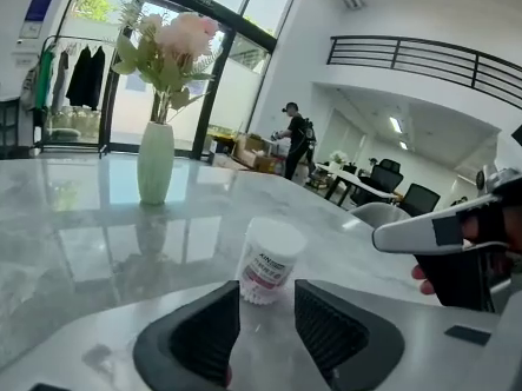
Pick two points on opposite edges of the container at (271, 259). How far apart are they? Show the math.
True span: about 4.8 cm
Edges: (243, 249), (291, 274)
Span in the image = sqrt((291 - 243)^2 + (274 - 249)^2) = 54 px
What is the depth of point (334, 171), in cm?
153.0
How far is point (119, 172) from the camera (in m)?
0.312
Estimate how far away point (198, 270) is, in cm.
17.9
